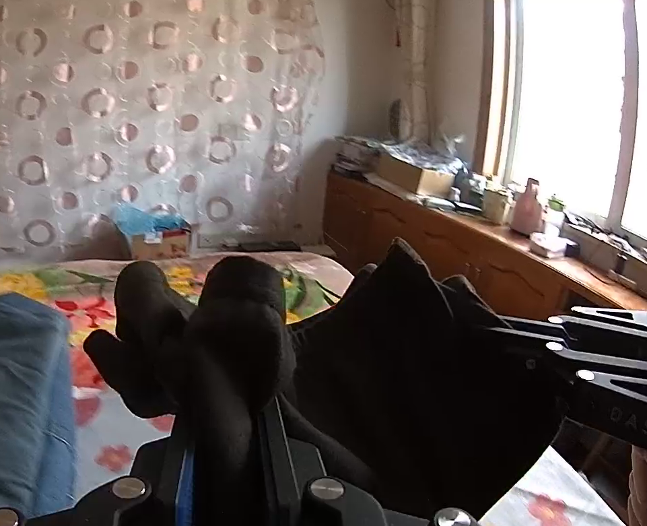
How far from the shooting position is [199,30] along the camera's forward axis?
168.6cm

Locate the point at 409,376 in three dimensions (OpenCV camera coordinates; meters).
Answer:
(0.042, 0.051, 0.187)

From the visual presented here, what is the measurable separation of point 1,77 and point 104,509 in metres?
2.001

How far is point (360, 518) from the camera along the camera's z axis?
65 millimetres

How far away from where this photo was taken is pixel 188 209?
1962mm

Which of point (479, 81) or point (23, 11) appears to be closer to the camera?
point (23, 11)

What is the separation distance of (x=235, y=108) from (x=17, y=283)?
4.332ft

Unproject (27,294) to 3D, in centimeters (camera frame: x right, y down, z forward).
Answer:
(-81.2, 7.1, 94.3)

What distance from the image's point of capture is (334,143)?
223.2cm

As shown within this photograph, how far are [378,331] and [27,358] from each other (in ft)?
0.743

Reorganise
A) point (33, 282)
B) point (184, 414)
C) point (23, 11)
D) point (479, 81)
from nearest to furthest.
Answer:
point (184, 414) → point (33, 282) → point (23, 11) → point (479, 81)

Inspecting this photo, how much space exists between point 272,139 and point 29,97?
1.192 meters

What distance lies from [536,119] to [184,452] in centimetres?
208.4

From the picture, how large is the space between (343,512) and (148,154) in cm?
198.1

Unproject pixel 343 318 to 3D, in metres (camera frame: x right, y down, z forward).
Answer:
(0.010, 0.027, 0.203)

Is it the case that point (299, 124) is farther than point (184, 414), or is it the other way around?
point (299, 124)

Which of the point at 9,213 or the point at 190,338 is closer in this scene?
the point at 190,338

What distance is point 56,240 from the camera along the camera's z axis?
1.662m

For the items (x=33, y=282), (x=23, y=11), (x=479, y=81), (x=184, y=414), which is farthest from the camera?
(x=479, y=81)

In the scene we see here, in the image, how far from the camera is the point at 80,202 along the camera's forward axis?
1675mm

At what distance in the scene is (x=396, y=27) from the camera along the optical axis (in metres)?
2.045

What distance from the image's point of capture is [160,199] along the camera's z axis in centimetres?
188.5

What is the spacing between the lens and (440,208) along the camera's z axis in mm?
1744
